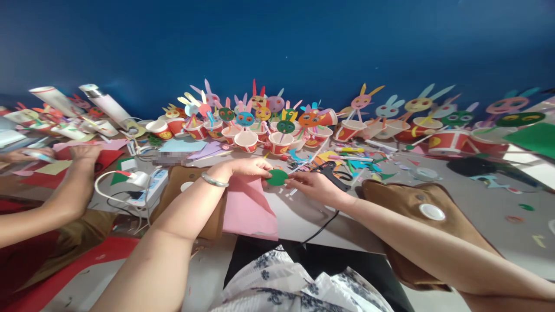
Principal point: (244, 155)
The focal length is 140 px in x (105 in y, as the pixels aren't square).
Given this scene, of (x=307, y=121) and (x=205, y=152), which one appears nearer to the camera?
(x=307, y=121)

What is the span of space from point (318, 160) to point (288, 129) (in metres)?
0.17

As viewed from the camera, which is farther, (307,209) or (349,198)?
(307,209)

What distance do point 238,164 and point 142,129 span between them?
0.56 m

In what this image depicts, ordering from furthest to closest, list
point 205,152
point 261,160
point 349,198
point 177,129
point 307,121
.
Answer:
1. point 177,129
2. point 205,152
3. point 307,121
4. point 261,160
5. point 349,198

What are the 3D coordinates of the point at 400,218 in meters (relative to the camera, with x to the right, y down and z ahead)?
(0.243, 0.130, 0.215)

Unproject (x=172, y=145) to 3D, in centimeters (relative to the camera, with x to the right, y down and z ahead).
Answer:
(-27.0, -5.1, 51.8)

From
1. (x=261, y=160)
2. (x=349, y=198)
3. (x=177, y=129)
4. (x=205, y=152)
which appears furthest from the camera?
(x=177, y=129)

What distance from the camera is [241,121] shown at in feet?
1.31

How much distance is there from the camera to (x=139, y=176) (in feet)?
1.12

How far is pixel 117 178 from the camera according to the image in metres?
0.44

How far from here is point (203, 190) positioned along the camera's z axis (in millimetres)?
277

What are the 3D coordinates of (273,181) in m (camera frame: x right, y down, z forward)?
(0.071, 0.086, 0.340)

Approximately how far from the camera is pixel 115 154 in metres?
0.51

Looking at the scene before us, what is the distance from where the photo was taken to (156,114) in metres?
0.70

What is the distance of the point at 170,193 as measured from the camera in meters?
0.33

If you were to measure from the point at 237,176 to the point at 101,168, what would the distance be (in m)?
0.47

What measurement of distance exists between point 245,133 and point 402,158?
0.52m

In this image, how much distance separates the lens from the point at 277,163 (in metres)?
0.45

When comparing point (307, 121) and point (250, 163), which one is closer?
point (250, 163)

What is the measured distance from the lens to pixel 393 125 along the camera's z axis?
1.535 feet

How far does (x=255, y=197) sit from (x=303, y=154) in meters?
0.26

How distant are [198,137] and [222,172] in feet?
1.00
